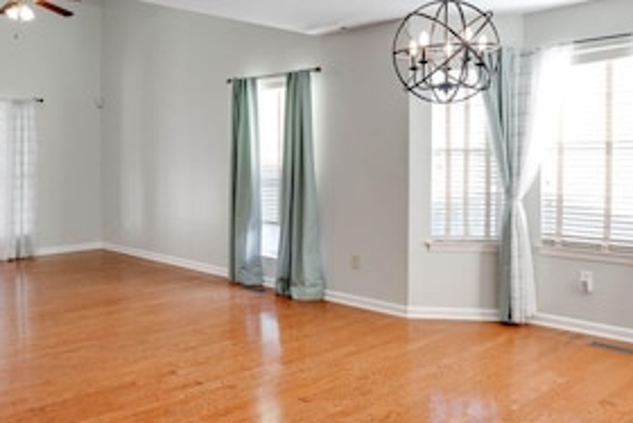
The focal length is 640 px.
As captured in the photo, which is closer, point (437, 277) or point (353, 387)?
point (353, 387)

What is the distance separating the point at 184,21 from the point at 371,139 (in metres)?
3.18

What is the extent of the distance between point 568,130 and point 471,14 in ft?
3.86

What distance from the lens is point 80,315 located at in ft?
17.1

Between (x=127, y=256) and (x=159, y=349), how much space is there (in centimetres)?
420

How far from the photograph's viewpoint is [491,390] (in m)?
4.07

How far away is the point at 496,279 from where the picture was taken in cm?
574

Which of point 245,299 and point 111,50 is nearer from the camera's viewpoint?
point 245,299

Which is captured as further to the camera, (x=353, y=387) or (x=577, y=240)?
(x=577, y=240)

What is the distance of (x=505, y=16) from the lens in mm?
5510

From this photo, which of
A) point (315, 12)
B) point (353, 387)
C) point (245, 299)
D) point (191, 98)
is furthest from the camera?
point (191, 98)

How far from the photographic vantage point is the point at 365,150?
5896 mm

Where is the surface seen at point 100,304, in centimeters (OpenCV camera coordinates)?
(-201, 86, 566)

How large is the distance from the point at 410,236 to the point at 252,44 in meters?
2.76

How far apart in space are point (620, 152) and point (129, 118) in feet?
18.9

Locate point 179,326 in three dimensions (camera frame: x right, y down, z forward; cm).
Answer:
(-113, 93, 507)

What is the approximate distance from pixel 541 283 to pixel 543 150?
1075mm

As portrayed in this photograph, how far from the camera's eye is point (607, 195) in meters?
5.32

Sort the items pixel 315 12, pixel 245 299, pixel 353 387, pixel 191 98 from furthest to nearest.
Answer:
pixel 191 98 → pixel 245 299 → pixel 315 12 → pixel 353 387

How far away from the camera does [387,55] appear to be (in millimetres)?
5691

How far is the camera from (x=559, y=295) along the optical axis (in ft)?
18.3

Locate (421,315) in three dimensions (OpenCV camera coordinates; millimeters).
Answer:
(814, 868, 5694)

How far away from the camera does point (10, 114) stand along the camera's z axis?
25.2 ft
